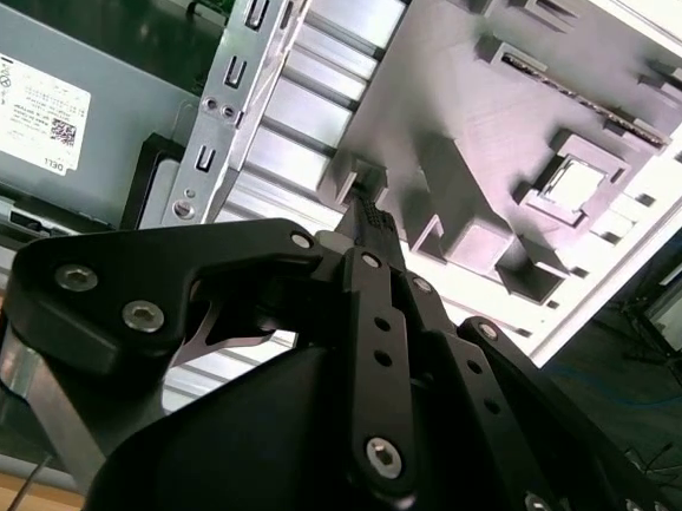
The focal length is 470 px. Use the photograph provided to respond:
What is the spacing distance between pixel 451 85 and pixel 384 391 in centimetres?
30.4

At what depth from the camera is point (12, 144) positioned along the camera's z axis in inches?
7.94

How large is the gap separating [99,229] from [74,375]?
0.170 metres

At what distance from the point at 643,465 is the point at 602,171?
6.908ft

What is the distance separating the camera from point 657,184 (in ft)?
1.245

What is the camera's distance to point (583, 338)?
154.5 cm

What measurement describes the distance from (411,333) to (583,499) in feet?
0.154

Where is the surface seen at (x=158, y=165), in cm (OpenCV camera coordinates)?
(-7.7, -3.8, 19.6)

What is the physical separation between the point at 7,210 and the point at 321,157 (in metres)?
0.219

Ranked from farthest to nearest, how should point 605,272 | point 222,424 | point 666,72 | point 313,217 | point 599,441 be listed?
point 605,272 → point 313,217 → point 666,72 → point 599,441 → point 222,424

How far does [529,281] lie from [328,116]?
22.1 centimetres

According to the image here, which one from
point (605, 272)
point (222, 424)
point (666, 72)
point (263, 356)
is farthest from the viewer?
point (263, 356)

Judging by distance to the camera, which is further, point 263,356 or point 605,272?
point 263,356

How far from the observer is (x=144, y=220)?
0.209m

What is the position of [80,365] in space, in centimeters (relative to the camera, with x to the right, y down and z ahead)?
(-4.0, 1.7, 7.0)

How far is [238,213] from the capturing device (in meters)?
0.397

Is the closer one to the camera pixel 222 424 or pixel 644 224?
pixel 222 424

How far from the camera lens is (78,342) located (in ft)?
0.226

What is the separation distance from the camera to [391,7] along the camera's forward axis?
31.3 cm

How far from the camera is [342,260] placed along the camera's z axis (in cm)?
12.3

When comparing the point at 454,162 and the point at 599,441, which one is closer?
the point at 599,441

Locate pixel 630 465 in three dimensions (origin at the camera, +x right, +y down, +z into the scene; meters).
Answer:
(0.057, 0.041, 0.091)

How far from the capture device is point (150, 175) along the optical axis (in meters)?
0.197
